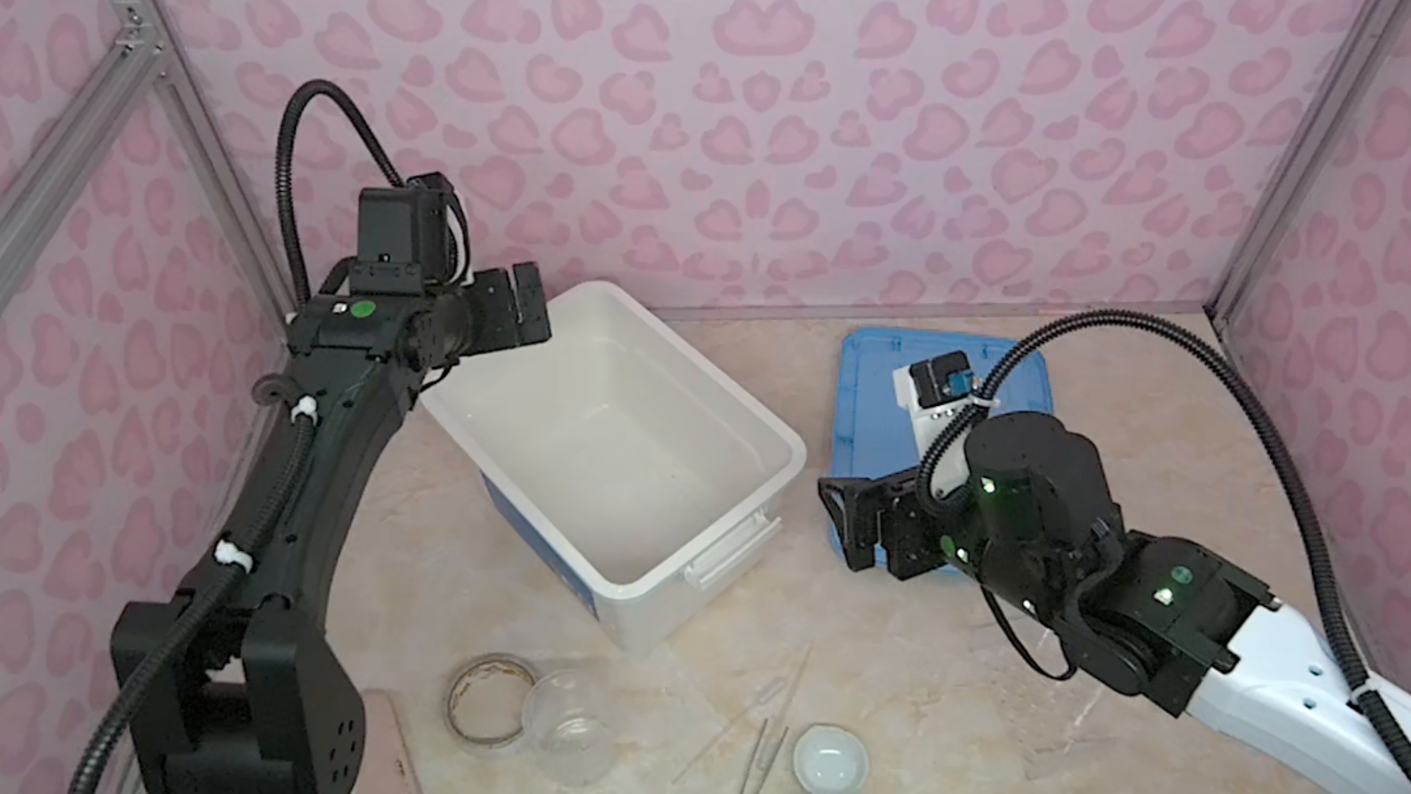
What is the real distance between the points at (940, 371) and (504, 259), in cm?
72.0
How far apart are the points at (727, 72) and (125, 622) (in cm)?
77.6
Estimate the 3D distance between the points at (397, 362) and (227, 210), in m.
0.634
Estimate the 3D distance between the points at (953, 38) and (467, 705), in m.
0.811
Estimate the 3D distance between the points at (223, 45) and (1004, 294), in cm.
93.6
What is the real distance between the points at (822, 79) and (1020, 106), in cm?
21.8
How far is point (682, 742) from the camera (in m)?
0.895
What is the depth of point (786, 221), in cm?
116.7
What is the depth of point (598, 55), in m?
1.002
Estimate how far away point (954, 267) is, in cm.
121.9
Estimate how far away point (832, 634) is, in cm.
95.8
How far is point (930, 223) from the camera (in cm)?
117.1
